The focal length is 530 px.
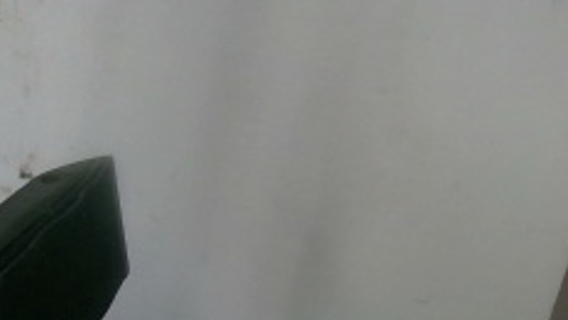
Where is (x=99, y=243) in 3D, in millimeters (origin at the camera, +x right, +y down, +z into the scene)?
(-30, 13, 87)

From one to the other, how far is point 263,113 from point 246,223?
0.052 meters

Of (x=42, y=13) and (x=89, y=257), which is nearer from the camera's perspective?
(x=89, y=257)

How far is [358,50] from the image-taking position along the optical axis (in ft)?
0.741

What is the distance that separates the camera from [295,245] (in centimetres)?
24.7

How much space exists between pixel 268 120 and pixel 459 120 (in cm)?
8.3

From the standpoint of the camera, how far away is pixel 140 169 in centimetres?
24.7

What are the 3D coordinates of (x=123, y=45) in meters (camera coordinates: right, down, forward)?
(-0.070, -0.050, 0.236)

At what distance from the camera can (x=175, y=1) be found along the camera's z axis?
230mm

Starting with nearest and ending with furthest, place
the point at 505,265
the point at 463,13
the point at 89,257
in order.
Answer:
the point at 89,257
the point at 463,13
the point at 505,265

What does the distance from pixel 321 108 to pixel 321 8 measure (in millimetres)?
42

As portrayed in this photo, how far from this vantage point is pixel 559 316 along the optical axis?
36.06 inches

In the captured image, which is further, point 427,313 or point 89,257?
point 427,313

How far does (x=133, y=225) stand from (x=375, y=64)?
13.4 cm

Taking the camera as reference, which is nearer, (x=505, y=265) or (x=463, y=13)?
(x=463, y=13)

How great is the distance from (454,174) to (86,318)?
0.184 meters

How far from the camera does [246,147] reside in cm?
24.0

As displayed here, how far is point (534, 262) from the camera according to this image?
0.779 feet

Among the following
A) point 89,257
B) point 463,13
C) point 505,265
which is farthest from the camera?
point 505,265

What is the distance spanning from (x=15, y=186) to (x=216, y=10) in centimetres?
12.7

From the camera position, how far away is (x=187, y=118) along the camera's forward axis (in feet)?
0.787

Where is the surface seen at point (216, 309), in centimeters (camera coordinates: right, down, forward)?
(-3.2, 7.2, 25.8)

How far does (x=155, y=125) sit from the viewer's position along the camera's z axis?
24.2 cm
